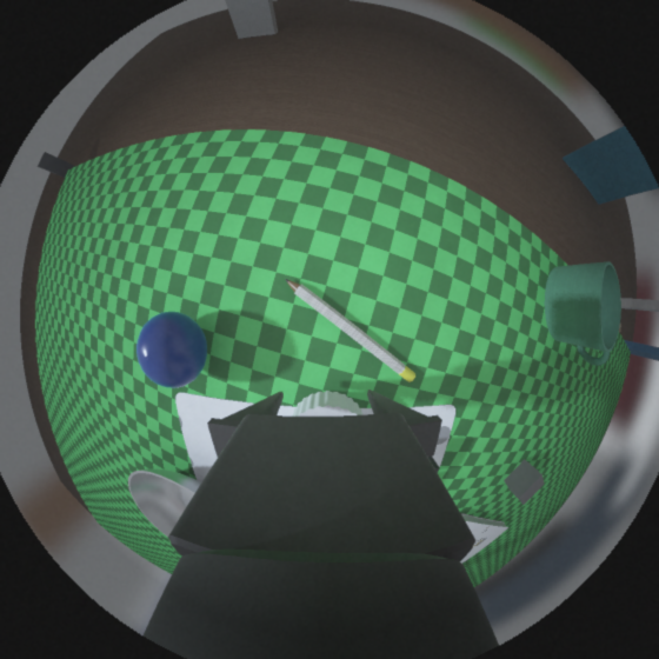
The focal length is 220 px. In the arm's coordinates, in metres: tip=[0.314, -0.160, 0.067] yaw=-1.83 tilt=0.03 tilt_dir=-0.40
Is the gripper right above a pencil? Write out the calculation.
Pencil: pixel (351, 330)
Where the gripper would land: (325, 380)
Error right in the image ≈ 0.019 m
Error up in the image ≈ 0.039 m
Image right, in the arm's axes = (cos(yaw), sin(yaw)) = (cos(-1.83), sin(-1.83)) = (-0.256, -0.967)
Image up, in the arm's axes = (-sin(yaw), cos(yaw)) = (0.967, -0.256)
Move = error right × image right + error up × image up = 0.019 × (-0.256, -0.967) + 0.039 × (0.967, -0.256) = (0.033, -0.028) m
Target = tip + move = (0.314, -0.160) + (0.033, -0.028) = (0.347, -0.188) m
Length of the move = √(0.033² + (-0.028)²) = 0.043 m
Lined up (within 0.02 m)? 0.043 ≥ 0.02, so no
